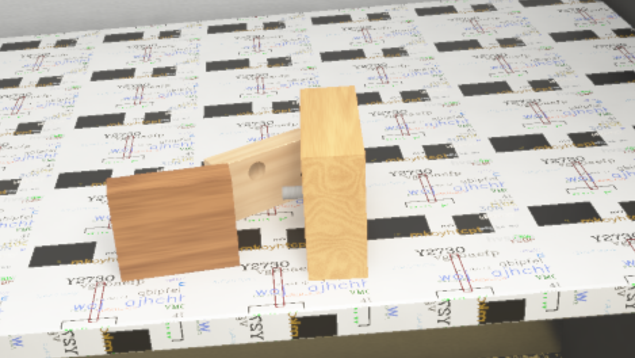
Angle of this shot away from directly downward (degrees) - 63 deg
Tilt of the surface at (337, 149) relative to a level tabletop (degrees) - 2 deg
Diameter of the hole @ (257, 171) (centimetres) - 1.9 cm
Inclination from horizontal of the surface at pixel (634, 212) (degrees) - 0 deg
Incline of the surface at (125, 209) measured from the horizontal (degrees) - 90 deg
